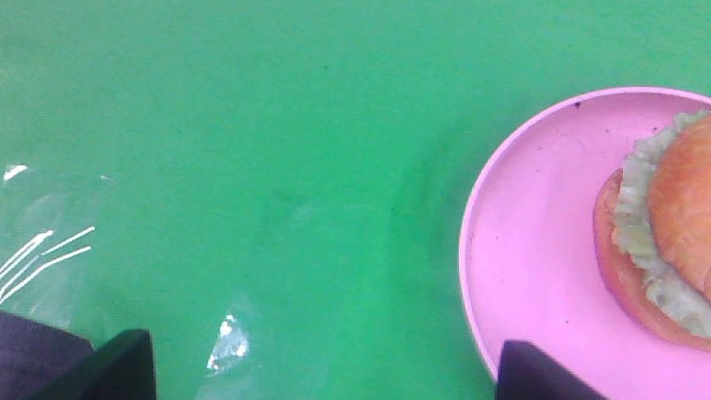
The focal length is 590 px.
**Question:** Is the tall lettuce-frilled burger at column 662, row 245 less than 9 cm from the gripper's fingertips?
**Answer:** No

